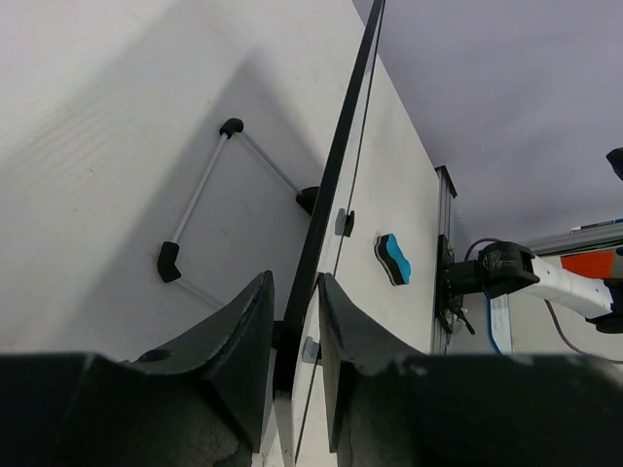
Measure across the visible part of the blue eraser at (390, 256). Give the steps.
Real span ~ 7.3 cm
Endpoints: (380, 236), (405, 283)
Apparent span = sqrt((405 - 380)**2 + (283 - 236)**2) = 53 px
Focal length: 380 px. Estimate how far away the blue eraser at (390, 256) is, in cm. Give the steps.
Distance = focal length * real span / apparent span = 380 * 7.3 / 53 = 52.3 cm
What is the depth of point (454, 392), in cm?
3.2
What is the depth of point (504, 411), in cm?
3.1
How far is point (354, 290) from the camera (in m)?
0.439
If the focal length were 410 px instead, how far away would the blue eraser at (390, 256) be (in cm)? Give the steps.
Distance = focal length * real span / apparent span = 410 * 7.3 / 53 = 56.5 cm
